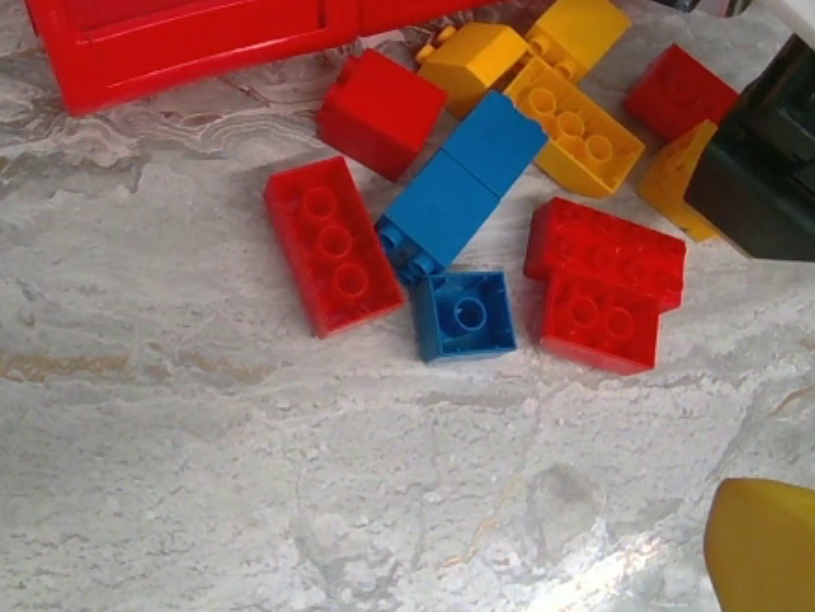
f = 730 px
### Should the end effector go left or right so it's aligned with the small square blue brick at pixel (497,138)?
Right

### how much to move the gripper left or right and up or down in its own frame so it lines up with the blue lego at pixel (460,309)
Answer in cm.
4.9 centimeters to the right, then 7.2 centimeters down

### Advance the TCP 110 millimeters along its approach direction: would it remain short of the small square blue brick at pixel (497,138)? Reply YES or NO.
YES

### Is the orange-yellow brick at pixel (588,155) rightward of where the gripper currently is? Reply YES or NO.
YES

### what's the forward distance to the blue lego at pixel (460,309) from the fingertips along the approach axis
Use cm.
About 17.9 centimeters

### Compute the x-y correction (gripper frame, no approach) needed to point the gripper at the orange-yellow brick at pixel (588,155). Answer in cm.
10.9 centimeters to the right, then 2.7 centimeters down

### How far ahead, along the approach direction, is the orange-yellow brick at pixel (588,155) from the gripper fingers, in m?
About 0.234 meters

